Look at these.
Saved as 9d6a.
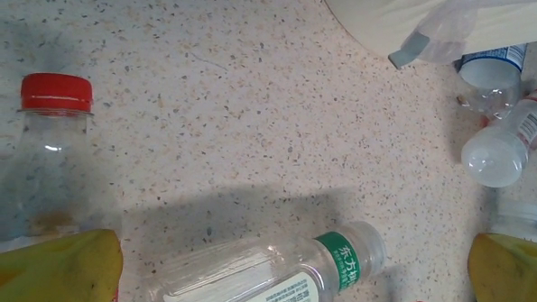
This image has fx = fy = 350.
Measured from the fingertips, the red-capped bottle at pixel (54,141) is 14.2 cm away.
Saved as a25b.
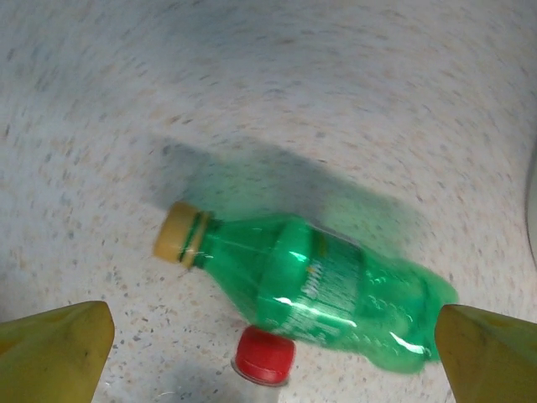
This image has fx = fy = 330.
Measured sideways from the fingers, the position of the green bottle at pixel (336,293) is 2.8 cm to the right.
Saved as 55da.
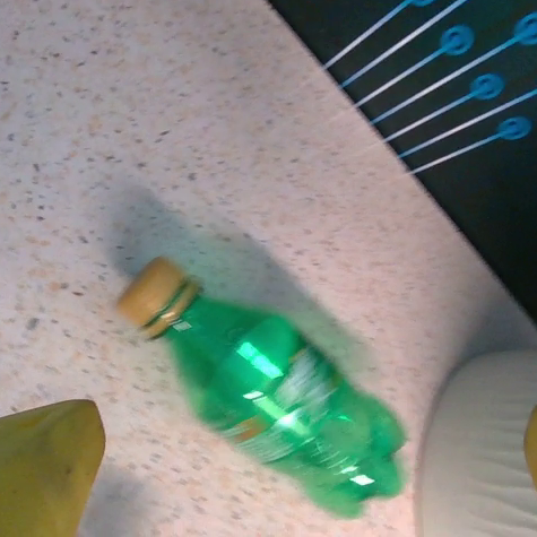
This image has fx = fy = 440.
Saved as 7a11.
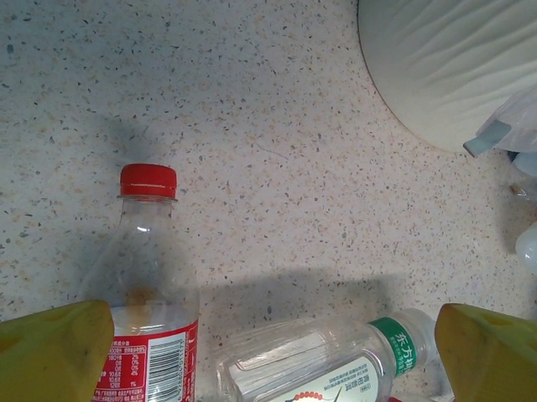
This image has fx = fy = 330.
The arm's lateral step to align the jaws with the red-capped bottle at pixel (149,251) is 6.7 cm to the left.
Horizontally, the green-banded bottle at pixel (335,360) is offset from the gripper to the right.
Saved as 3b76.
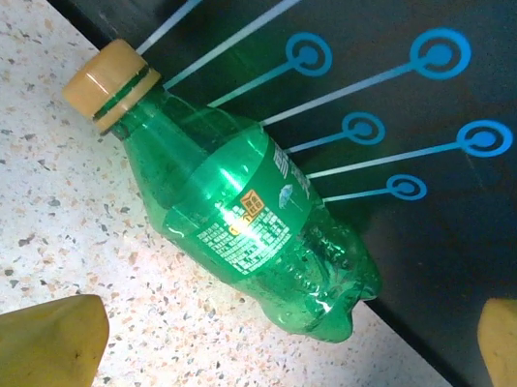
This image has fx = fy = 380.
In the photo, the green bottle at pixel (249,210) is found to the left of the gripper.
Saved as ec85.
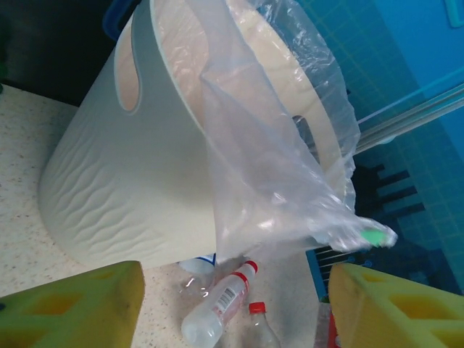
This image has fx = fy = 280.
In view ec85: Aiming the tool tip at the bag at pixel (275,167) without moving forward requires 2.1 cm to the right and 0.5 cm up.
